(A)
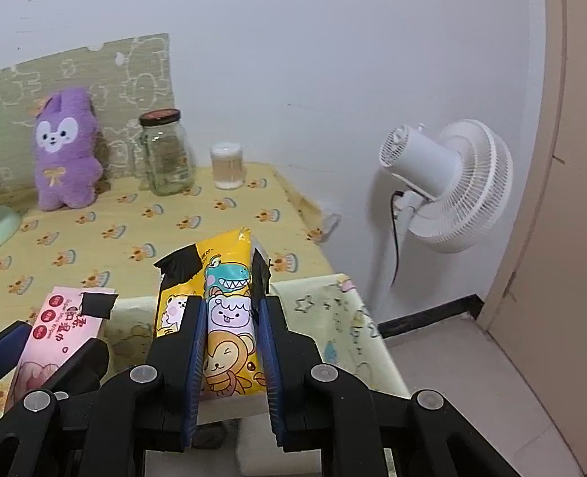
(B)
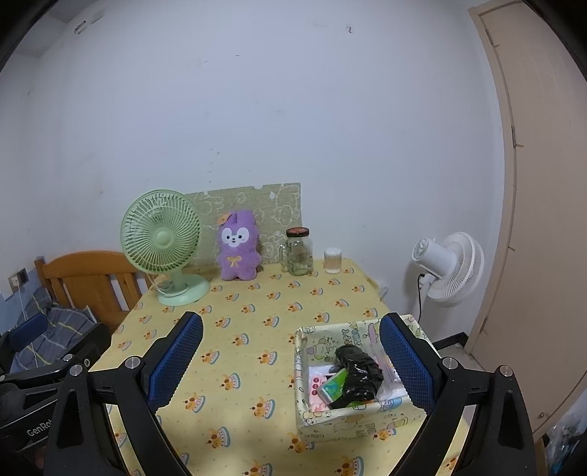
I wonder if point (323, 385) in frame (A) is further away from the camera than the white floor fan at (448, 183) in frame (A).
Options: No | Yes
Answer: No
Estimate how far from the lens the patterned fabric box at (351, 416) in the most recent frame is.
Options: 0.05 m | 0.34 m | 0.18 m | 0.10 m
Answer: 0.18 m
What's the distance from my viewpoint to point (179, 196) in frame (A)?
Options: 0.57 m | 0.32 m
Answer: 0.57 m
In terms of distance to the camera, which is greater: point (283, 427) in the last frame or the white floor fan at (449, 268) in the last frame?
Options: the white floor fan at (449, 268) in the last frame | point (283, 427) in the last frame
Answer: the white floor fan at (449, 268) in the last frame
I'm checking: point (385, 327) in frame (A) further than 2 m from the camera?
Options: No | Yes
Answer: No
